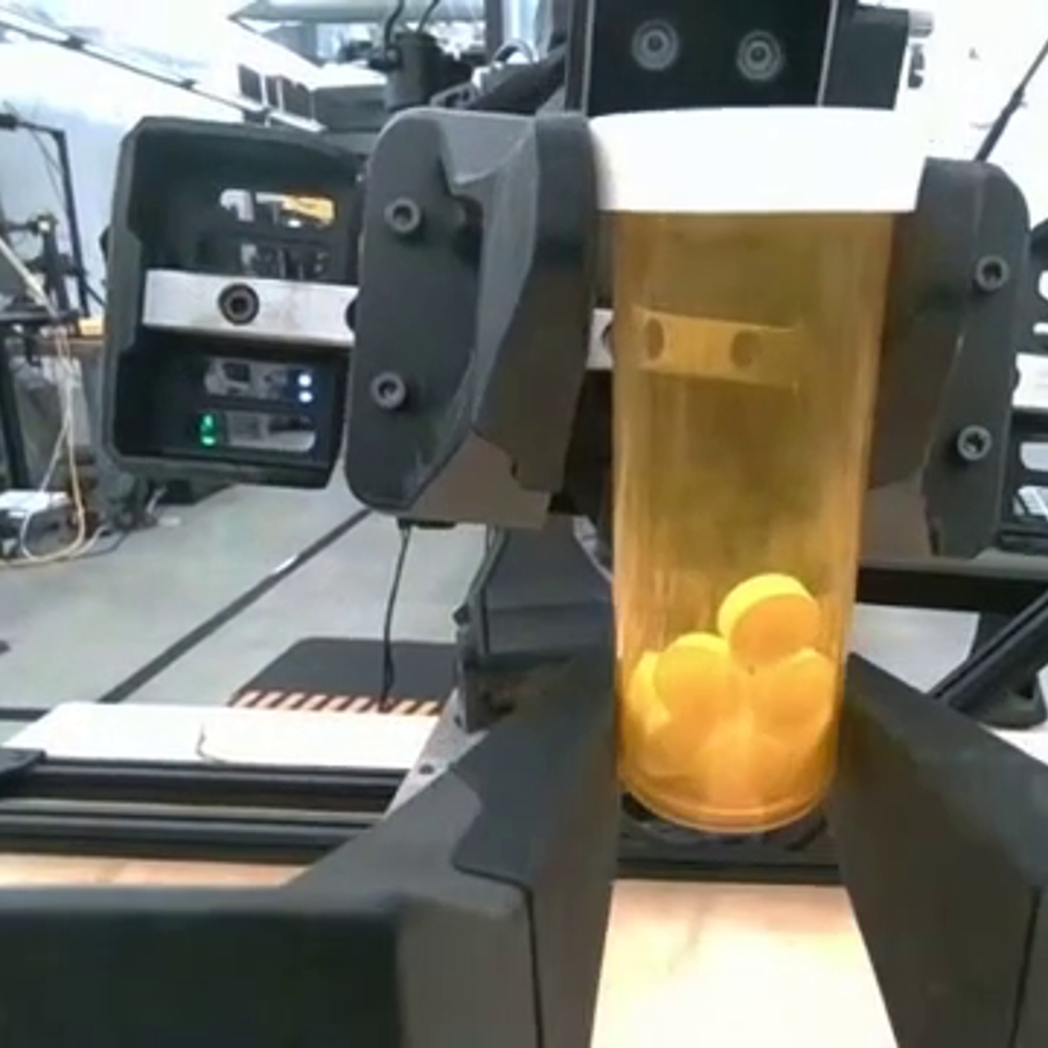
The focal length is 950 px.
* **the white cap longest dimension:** 25 millimeters
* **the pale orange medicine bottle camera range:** 71 millimeters
